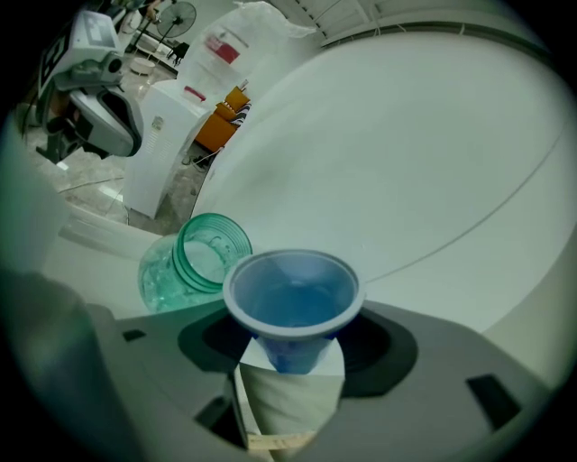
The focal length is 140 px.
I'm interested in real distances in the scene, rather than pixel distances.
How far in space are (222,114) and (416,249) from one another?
189.0 cm

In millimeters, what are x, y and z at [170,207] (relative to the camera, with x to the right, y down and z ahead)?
(-1010, -178, 910)

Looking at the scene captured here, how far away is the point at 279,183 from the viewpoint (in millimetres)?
294

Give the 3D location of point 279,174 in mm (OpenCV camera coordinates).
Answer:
(-31, -131, 312)

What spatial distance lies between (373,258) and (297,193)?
167mm

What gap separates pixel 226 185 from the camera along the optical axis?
1.876ft

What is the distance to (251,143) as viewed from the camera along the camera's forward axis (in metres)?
0.618

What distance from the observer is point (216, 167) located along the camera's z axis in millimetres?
993

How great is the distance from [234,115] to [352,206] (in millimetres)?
1807

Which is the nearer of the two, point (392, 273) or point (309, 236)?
point (392, 273)

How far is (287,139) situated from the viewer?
36.8cm

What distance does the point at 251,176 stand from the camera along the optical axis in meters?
0.417

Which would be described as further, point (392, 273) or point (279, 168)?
point (279, 168)

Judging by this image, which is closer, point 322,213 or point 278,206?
point 322,213

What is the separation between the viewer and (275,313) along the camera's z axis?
103 millimetres

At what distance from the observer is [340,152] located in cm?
21.6

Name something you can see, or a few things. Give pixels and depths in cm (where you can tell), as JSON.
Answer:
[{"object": "blue cup", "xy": [293, 302], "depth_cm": 10.2}, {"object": "green glass jar", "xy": [194, 263]}]

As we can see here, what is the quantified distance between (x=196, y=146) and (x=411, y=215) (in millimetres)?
2013
